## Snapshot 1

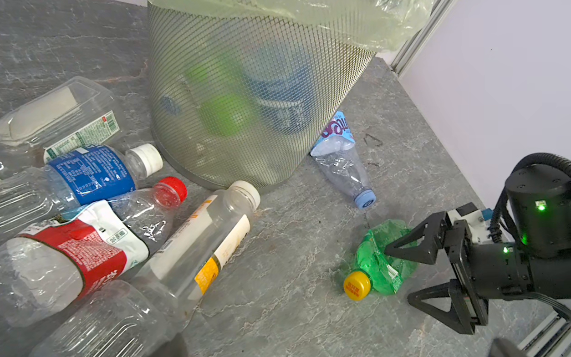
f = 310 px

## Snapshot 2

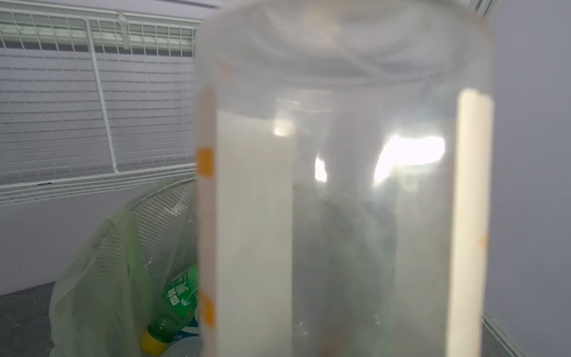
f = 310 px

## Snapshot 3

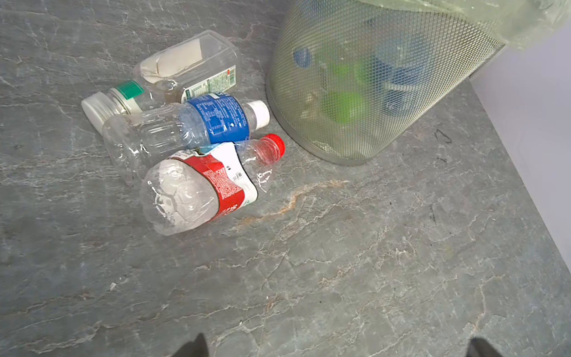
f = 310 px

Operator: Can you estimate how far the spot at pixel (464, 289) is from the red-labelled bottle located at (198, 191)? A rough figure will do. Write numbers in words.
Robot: Forty centimetres.
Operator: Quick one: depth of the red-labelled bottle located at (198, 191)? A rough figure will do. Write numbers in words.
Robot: Twenty-six centimetres.
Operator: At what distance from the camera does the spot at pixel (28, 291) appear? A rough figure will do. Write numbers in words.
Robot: Twenty-six centimetres.
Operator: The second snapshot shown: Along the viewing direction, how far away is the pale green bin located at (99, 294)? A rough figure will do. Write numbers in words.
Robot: Thirty centimetres.
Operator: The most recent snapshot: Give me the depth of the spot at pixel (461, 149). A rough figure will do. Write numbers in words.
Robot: Sixty centimetres.
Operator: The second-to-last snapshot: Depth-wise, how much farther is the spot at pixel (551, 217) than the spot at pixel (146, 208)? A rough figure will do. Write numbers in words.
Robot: Eighteen centimetres.
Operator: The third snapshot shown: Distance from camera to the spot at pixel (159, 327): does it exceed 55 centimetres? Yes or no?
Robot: No.
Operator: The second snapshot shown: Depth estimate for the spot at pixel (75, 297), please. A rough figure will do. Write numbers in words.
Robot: Twenty-four centimetres.
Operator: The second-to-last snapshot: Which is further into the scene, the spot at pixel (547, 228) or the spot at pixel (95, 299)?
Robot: The spot at pixel (547, 228).
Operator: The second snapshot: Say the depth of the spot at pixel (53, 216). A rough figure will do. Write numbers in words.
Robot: Fifty-one centimetres.
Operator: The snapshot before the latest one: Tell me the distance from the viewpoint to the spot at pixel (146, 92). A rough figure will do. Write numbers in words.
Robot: Forty-six centimetres.
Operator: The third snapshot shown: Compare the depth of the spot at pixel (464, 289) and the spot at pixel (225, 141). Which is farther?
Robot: The spot at pixel (464, 289).
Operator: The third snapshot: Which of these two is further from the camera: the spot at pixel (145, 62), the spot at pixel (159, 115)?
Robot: The spot at pixel (145, 62).
